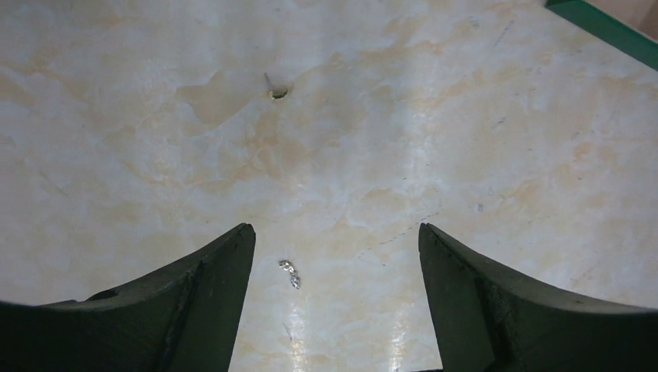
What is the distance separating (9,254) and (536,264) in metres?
0.391

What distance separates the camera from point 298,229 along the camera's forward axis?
241 millimetres

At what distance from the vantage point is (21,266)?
22.5 cm

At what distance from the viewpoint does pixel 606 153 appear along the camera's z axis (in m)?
0.249

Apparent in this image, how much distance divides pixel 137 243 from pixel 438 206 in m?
0.215

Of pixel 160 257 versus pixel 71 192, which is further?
pixel 160 257

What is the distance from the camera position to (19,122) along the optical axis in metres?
0.194

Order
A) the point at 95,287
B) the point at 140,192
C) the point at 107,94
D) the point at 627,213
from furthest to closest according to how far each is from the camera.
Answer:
the point at 627,213
the point at 95,287
the point at 140,192
the point at 107,94

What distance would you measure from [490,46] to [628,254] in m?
0.229

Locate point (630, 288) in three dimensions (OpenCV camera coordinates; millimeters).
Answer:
(270, 94, 303)

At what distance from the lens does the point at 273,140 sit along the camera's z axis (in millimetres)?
216

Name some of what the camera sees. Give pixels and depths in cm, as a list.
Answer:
- gold stud [276, 91]: 20.5 cm
- bare table [482, 154]: 23.7 cm

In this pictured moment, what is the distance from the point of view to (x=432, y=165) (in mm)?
235

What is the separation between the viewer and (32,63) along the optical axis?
18.4 cm

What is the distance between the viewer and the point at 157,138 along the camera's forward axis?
20.7 cm

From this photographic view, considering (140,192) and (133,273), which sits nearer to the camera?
(140,192)

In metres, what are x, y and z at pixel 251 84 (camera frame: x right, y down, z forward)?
(-0.050, -0.062, 0.202)

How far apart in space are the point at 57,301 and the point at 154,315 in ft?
0.790
